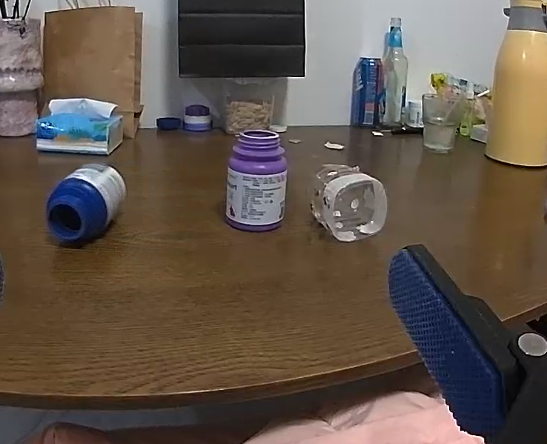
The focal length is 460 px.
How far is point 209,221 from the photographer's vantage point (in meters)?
0.505

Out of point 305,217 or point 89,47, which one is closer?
point 305,217

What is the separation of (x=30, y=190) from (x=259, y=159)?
314 millimetres

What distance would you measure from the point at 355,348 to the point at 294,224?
0.220 metres

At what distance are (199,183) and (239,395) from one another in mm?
396

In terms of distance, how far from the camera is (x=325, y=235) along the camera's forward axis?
0.486 m

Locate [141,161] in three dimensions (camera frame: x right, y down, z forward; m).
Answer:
(-0.212, -0.096, 0.710)

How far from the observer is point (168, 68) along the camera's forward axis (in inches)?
36.59

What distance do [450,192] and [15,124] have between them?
79.5cm

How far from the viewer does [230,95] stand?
35.82 inches

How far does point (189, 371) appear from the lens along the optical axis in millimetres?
278

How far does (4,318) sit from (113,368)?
0.328 ft

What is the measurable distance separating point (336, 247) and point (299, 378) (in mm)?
200

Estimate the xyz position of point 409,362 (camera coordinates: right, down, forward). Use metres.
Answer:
(0.099, 0.104, 0.308)

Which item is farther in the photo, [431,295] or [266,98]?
[266,98]

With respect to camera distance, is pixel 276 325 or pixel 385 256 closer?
pixel 276 325

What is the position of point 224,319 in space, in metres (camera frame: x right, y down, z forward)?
(-0.034, 0.074, 0.337)

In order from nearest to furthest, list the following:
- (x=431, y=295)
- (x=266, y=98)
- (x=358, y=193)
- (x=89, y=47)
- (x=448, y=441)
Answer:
1. (x=431, y=295)
2. (x=448, y=441)
3. (x=358, y=193)
4. (x=89, y=47)
5. (x=266, y=98)

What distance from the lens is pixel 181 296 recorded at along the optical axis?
1.179 ft

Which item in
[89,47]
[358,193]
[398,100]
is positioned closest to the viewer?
[358,193]

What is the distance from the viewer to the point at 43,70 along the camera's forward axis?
0.815 m

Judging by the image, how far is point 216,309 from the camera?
0.348 m

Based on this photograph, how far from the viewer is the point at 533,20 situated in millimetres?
695
